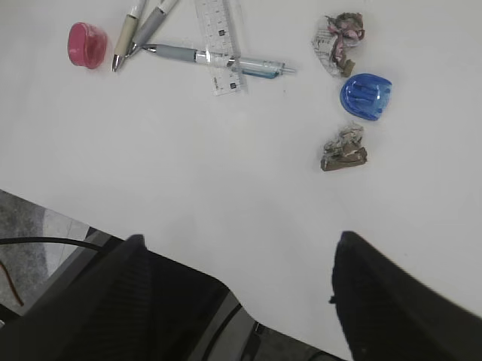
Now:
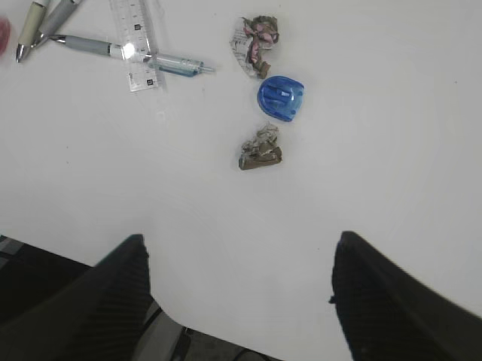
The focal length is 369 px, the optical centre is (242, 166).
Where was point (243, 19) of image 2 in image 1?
[327, 17]
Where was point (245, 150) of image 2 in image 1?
[327, 150]
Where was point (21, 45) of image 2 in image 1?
[117, 55]
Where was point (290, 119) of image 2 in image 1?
[376, 118]
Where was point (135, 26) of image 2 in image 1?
[220, 32]
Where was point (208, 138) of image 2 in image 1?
[289, 139]
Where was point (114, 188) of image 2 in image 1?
[199, 188]
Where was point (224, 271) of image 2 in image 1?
[305, 273]
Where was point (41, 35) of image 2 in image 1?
[134, 45]
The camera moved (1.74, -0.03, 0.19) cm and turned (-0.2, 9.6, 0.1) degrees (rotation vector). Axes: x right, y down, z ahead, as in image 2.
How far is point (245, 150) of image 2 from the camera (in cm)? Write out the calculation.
Match in image 1: (327, 150)
Lens distortion: small
With the camera's turn undone = (327, 150) rotated by (0.2, -9.6, -0.1) degrees = (264, 149)
Disparity in x = 264 - 245 = 19 px
Pixels from centre = 264 - 242 = 22 px
Depth = (focal length * move right - pixels from centre * move ahead) / disparity = (369 * 1.74 - 22 * 0.19) / 19 = (642.06 - 4.18) / 19 = 637.88 / 19 = 33.6 cm
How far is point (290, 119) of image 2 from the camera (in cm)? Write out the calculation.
Match in image 1: (376, 118)
Lens distortion: small
With the camera's turn undone = (376, 118) rotated by (0.2, -9.6, -0.1) degrees = (309, 119)
Disparity in x = 309 - 290 = 19 px
Pixels from centre = 309 - 242 = 67 px
Depth = (focal length * move right - pixels from centre * move ahead) / disparity = (369 * 1.74 - 67 * 0.19) / 19 = (642.06 - 12.73) / 19 = 629.33 / 19 = 33.1 cm
